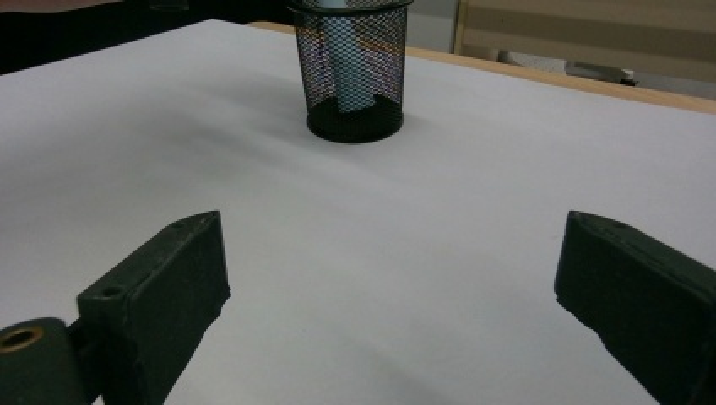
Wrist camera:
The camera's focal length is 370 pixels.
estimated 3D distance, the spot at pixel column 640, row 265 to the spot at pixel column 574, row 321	11 cm
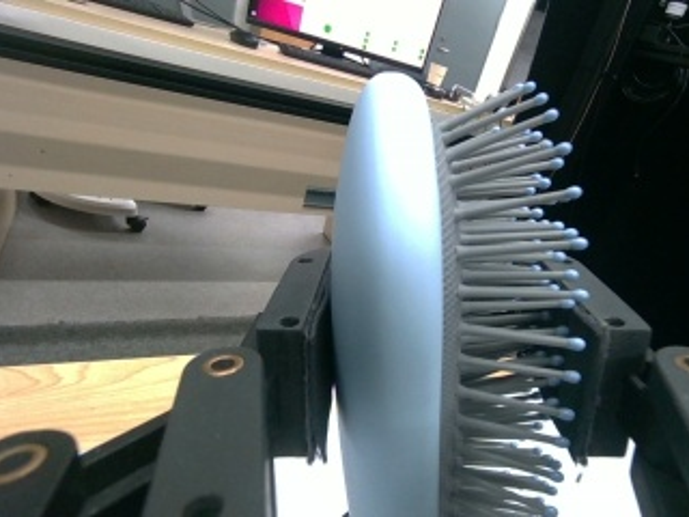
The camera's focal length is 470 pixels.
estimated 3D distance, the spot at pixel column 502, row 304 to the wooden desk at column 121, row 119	125 cm
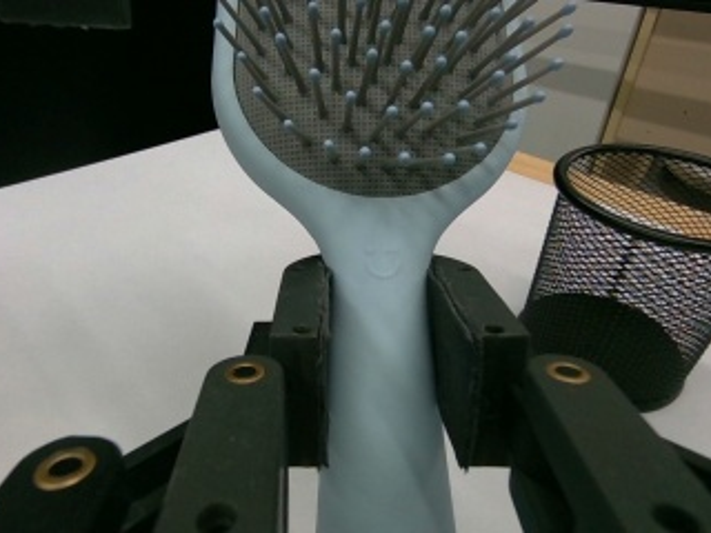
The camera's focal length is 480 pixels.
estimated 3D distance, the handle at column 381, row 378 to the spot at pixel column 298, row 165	4 cm
